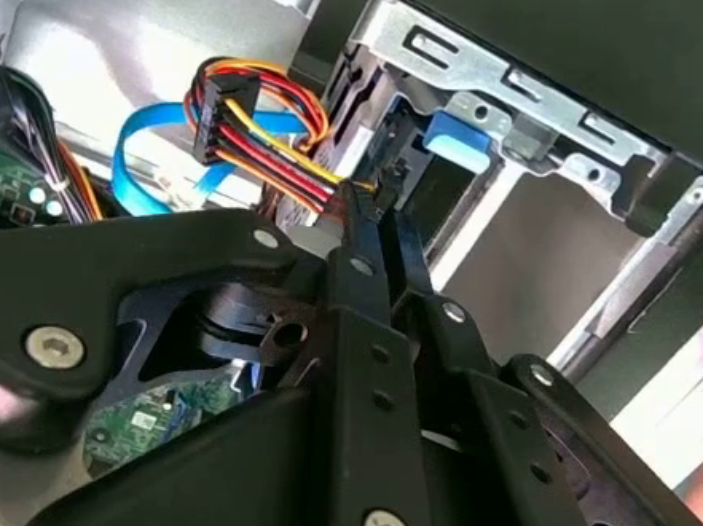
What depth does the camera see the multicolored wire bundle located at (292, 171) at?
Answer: 16.3 centimeters from the camera.
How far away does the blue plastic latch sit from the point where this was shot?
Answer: It's roughly 15.2 centimeters from the lens.
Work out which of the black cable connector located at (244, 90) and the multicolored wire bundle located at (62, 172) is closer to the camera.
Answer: The closer one is the black cable connector.
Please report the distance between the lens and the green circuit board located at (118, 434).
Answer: About 39.0 centimeters.
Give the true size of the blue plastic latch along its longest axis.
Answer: My estimate is 1.6 centimeters.
